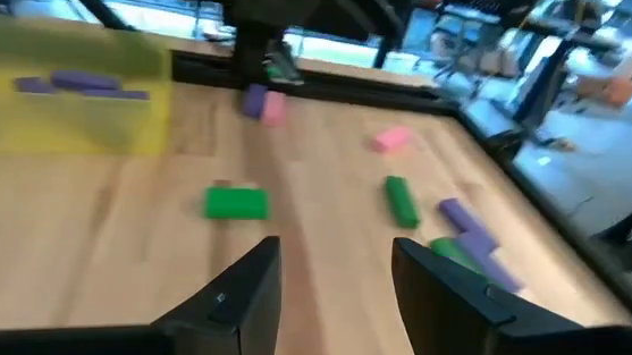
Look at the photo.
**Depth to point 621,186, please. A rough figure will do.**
107 inches

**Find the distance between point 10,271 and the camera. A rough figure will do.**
10 inches

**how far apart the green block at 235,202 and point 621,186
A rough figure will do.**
131 inches

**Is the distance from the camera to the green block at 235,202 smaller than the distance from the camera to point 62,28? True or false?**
true

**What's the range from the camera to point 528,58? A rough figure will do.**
142 inches

